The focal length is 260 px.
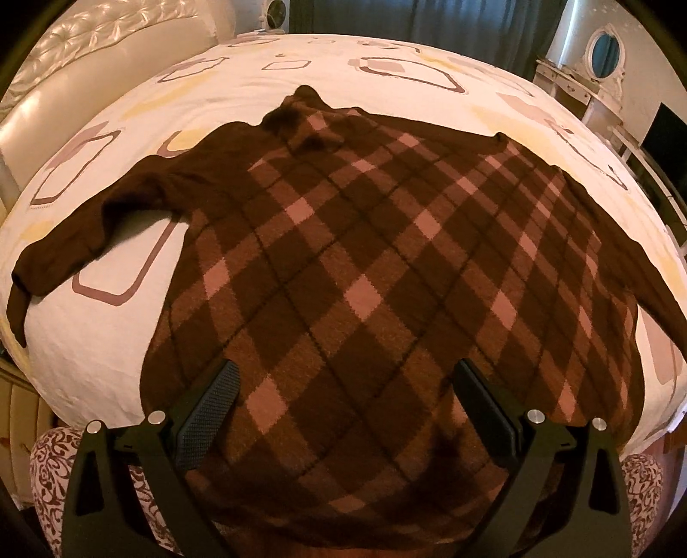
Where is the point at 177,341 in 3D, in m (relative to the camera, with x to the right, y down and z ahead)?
(-0.091, 0.030, 0.121)

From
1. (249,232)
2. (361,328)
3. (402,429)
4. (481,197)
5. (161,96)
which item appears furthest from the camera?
(161,96)

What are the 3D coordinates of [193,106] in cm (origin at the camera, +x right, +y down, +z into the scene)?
(-26.3, -31.4, 32.2)

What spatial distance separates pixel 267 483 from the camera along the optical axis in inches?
3.70

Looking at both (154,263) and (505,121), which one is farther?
(505,121)

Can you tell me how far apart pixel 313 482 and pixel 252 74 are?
2.171ft

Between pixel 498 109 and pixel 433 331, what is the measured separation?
1.776 ft

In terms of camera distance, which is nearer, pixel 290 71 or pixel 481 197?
pixel 481 197

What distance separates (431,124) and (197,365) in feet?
1.103

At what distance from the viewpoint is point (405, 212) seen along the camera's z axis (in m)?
0.179

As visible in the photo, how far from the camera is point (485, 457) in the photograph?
99 mm

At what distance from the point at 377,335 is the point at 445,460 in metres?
0.074

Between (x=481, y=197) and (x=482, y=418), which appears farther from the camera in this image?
(x=481, y=197)

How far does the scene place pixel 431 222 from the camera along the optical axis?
0.176 meters

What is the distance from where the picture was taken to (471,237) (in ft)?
0.567

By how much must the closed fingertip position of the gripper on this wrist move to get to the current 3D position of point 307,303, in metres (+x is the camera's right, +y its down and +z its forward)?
(-0.019, -0.026, 0.007)

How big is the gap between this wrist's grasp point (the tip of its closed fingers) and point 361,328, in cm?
1.6

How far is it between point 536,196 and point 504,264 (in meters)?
0.133

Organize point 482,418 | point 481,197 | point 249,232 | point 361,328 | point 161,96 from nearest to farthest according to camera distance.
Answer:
point 482,418
point 361,328
point 249,232
point 481,197
point 161,96

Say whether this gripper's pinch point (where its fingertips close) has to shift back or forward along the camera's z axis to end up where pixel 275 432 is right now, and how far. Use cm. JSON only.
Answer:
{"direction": "back", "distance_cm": 2.5}

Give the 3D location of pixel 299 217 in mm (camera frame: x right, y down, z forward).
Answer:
(-31, -46, 171)

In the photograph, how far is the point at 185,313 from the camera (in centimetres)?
13.0

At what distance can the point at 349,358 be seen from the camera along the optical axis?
0.123 metres

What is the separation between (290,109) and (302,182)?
0.100 metres

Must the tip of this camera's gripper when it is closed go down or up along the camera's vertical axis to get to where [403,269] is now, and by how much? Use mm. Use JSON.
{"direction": "up", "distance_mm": 45}

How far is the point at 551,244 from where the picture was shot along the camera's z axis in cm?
18.1

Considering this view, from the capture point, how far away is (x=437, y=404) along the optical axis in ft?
0.371
